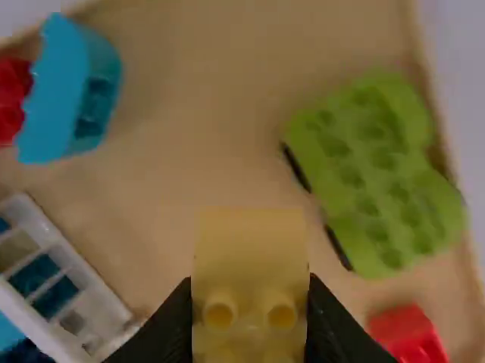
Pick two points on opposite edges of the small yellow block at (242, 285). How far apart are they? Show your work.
True size ≈ 3.3 cm
Edge pixels: (191, 285), (308, 285)
Apparent size = 308 - 191 = 117 px
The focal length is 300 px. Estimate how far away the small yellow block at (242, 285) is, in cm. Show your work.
Distance from the camera = focal length × true size / apparent size = 300 × 3.3 / 117 = 8.5 cm
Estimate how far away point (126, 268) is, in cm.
17.5
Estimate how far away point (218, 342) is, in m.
0.08
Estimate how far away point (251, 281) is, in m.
0.08
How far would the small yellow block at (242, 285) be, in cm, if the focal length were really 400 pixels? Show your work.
Distance from the camera = focal length × true size / apparent size = 400 × 3.3 / 117 = 11.3 cm
